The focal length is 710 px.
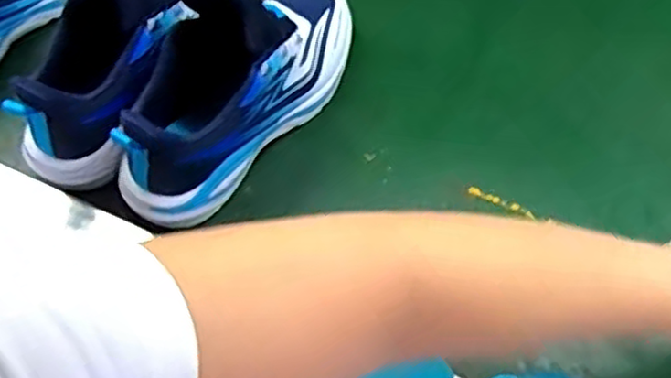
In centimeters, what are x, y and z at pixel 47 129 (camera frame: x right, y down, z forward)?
(-21.7, -4.5, 51.6)

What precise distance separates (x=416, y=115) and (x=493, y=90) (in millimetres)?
88

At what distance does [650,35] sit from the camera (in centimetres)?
74.4

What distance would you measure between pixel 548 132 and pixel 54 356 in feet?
1.792

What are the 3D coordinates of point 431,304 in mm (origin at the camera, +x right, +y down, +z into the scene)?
(43, 52, 328)

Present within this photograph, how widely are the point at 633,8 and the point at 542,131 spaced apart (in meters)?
0.198

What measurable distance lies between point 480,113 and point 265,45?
0.233m

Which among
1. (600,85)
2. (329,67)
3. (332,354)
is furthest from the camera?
(600,85)

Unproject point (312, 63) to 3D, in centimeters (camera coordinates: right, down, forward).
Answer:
(-2.1, -10.9, 61.3)

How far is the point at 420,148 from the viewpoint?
25.03 inches

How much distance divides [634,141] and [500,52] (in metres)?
0.149

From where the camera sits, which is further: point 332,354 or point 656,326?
point 656,326

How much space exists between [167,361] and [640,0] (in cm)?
68.8

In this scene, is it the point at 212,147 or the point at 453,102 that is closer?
the point at 212,147

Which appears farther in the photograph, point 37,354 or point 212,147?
point 212,147

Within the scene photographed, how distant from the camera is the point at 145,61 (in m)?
0.544

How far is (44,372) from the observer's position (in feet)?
0.702

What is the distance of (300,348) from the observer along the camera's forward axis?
0.293 m

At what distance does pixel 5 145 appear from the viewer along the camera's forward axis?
1.905 ft

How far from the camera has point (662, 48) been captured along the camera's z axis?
2.426ft

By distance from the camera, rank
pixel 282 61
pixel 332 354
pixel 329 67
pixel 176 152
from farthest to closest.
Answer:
pixel 329 67
pixel 282 61
pixel 176 152
pixel 332 354

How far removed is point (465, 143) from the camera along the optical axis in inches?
25.36

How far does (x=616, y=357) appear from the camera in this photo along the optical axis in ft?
1.818
